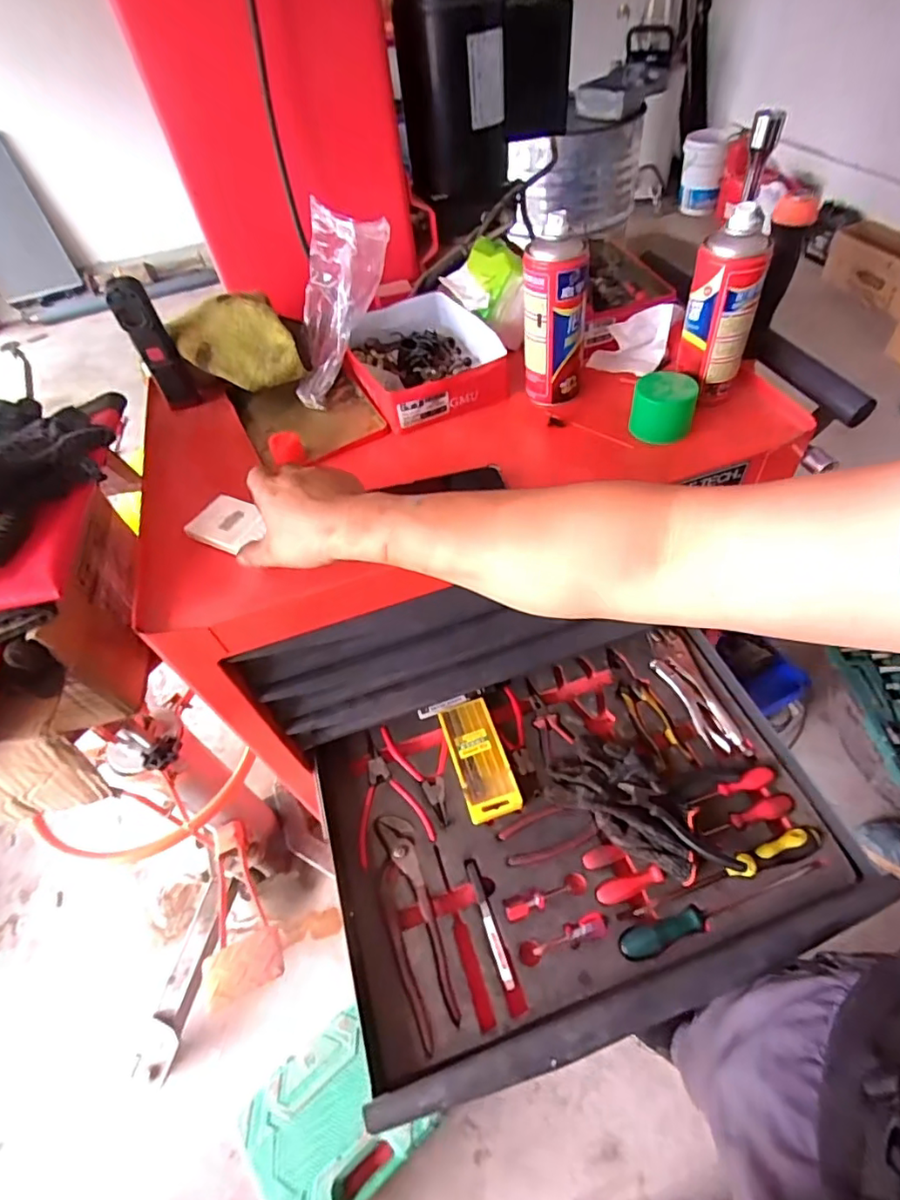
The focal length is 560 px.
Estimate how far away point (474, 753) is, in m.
0.733
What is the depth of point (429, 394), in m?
0.671
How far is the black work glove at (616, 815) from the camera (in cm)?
68.7
